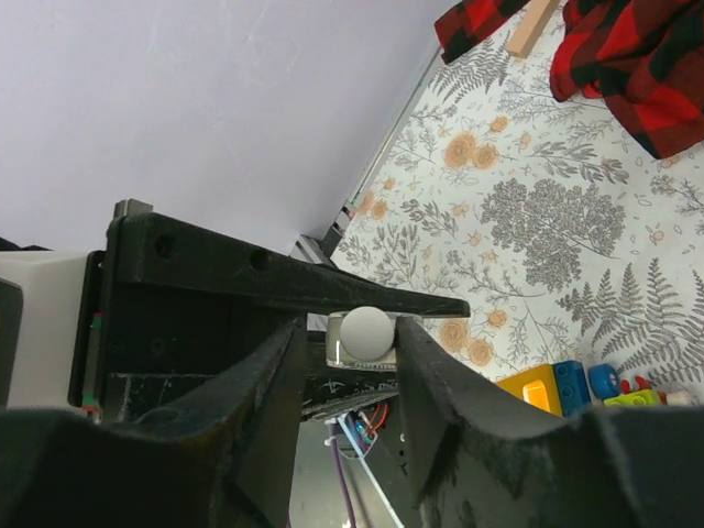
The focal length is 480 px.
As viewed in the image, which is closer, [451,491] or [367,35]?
[451,491]

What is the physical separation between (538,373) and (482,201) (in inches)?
9.03

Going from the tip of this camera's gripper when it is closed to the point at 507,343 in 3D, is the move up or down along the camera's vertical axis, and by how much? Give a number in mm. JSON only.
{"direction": "down", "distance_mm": 59}

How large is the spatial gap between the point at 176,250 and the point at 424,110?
555 mm

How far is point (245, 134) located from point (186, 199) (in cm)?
12.6

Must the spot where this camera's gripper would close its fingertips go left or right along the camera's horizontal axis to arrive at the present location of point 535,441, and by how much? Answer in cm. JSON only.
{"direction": "right", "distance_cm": 1.8}

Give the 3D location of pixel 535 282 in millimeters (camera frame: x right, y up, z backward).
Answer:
(178, -18, -461)

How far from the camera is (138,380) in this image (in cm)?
13.6

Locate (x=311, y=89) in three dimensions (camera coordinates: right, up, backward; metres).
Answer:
(-0.057, 0.248, -0.679)

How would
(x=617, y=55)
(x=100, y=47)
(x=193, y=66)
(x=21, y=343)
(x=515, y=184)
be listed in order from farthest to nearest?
1. (x=193, y=66)
2. (x=100, y=47)
3. (x=515, y=184)
4. (x=617, y=55)
5. (x=21, y=343)

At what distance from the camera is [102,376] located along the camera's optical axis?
5.52 inches

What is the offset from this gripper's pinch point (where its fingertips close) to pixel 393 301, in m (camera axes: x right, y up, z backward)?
(0.016, 0.006, -0.027)

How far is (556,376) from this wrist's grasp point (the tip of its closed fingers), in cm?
28.8

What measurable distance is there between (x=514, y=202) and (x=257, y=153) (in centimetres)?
37.5

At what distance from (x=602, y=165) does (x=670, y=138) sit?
8.8 cm

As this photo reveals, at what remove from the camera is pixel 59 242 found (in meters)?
0.63

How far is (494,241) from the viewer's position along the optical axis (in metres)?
0.51

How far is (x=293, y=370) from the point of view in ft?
0.41

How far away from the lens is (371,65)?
2.297 feet

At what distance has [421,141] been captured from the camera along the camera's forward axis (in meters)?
0.63

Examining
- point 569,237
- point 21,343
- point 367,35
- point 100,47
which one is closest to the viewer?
point 21,343

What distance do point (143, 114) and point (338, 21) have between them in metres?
0.29

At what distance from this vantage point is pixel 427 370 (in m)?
0.10

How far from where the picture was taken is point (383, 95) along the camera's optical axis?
73.5 centimetres

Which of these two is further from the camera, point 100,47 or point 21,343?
point 100,47

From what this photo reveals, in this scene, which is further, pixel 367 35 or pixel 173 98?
pixel 367 35

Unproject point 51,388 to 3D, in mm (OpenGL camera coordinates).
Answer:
(-90, -37, -140)
